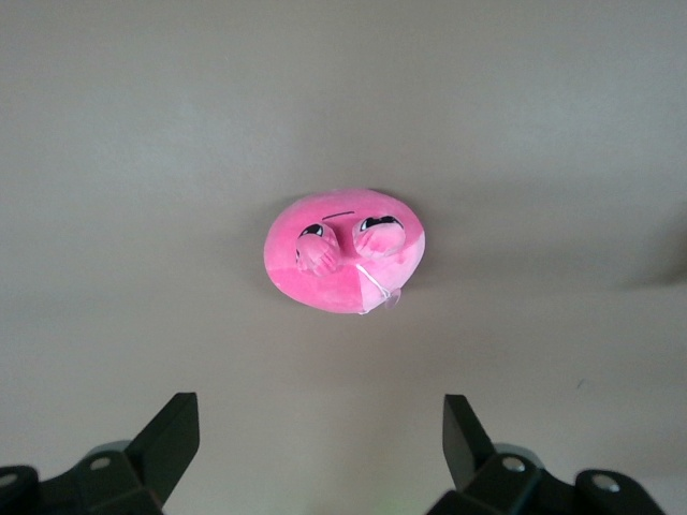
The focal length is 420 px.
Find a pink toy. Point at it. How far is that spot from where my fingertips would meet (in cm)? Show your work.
Where the fingertips would meet: pixel (320, 419), depth ≈ 16.4 cm
Pink toy: pixel (345, 249), depth ≈ 42.6 cm
Ahead = object depth - fingertip depth = 42.6 - 16.4 = 26.2 cm
Right of the fingertips ≈ 0.9 cm
Down from the fingertips ≈ -7.5 cm
Total distance = √(ahead² + right² + down²) = √(26.2² + 0.9² + (-7.5)²) = 27.3 cm
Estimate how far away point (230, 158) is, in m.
0.55
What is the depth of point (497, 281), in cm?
58.9
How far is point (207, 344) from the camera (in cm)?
60.4
